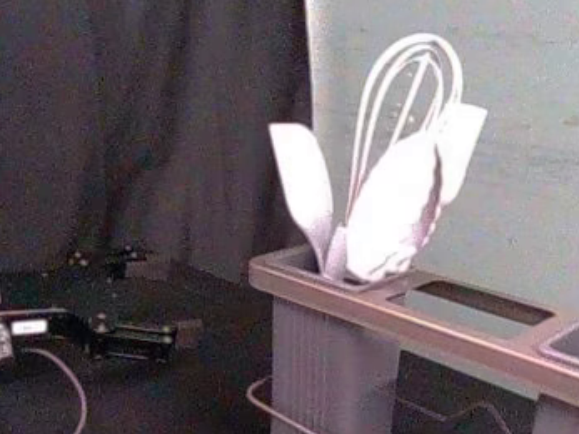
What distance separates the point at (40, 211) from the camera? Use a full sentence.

Relative to the camera, the point at (40, 211) sits at a depth of 86.1 centimeters.

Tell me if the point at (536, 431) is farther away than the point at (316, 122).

No

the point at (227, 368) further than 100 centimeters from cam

No

